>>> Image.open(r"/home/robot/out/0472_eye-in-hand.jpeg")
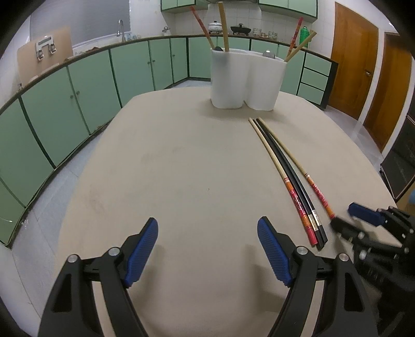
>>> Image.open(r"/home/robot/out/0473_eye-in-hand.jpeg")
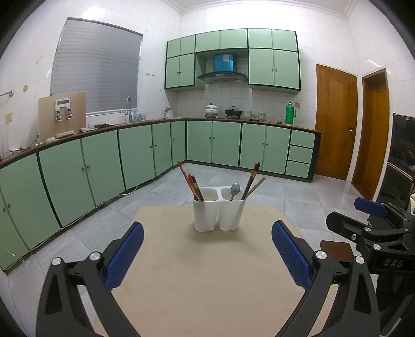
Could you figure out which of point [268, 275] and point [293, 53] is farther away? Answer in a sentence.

Between point [268, 275] and point [293, 53], the one lying at greater depth is point [293, 53].

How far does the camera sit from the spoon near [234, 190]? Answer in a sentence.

The picture puts the spoon near [234, 190] at a depth of 479 mm.

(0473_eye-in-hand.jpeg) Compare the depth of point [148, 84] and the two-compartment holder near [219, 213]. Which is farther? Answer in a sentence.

Between point [148, 84] and the two-compartment holder near [219, 213], the one lying at greater depth is point [148, 84].

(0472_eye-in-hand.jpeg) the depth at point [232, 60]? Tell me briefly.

The camera depth at point [232, 60] is 216 mm.

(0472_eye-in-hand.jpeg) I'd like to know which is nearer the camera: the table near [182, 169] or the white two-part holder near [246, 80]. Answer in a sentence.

Weighing the table near [182, 169] against the white two-part holder near [246, 80] for camera distance, the nearer is the table.

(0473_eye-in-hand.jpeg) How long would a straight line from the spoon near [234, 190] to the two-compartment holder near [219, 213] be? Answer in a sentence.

distance from the spoon near [234, 190] to the two-compartment holder near [219, 213] is roughly 86 mm

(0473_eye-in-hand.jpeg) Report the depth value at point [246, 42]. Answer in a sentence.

By my estimate, point [246, 42] is 1719 mm from the camera.

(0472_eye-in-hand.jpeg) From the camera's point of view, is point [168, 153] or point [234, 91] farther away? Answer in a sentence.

Measured from the camera, the farther of point [234, 91] and point [168, 153] is point [234, 91].

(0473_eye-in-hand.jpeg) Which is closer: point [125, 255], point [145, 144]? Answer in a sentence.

When point [125, 255] and point [145, 144] are compared by distance to the camera, the closer is point [125, 255].

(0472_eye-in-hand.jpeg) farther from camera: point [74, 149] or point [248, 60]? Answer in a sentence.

Of point [74, 149] and point [248, 60], the more distant from the viewpoint is point [74, 149].

